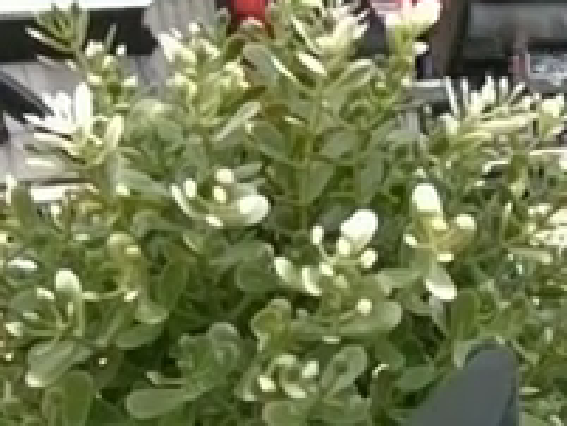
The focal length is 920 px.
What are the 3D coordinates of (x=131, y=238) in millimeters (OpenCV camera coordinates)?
(-26, 5, 179)

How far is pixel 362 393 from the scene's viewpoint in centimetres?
17.2

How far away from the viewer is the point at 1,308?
0.180m

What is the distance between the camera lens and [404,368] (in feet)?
0.566

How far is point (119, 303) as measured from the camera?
0.175 metres

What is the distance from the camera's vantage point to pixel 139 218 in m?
0.179

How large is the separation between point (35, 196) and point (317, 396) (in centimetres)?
7.0

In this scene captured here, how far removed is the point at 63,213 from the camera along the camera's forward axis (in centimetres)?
18.8

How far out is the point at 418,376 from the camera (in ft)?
0.562

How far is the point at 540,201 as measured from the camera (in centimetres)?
20.5

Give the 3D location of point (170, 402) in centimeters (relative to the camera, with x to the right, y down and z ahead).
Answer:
(-1.9, 3.4, 17.2)

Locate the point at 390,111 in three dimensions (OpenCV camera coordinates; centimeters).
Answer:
(2.2, -2.0, 18.3)

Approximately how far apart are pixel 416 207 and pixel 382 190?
0.035 feet

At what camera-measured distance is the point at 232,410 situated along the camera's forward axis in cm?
17.3

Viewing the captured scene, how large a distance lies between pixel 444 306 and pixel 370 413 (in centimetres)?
2.5
